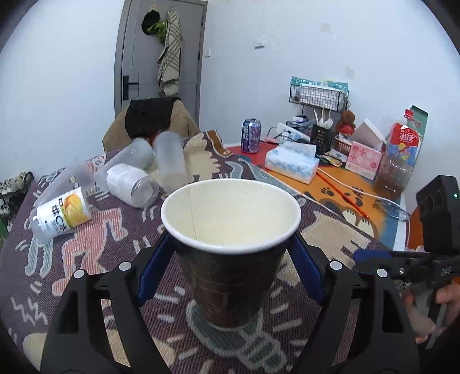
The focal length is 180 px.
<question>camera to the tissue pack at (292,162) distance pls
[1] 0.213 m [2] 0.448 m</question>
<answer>2</answer>
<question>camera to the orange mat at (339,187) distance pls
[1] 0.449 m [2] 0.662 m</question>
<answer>1</answer>
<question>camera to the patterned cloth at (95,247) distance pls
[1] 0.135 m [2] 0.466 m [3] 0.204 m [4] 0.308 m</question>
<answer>3</answer>
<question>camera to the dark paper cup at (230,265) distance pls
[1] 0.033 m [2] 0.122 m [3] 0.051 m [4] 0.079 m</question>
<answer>4</answer>
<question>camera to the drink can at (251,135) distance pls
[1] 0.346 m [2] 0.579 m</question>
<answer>2</answer>
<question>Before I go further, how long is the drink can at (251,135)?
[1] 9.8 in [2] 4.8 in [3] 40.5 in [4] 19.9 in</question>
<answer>2</answer>
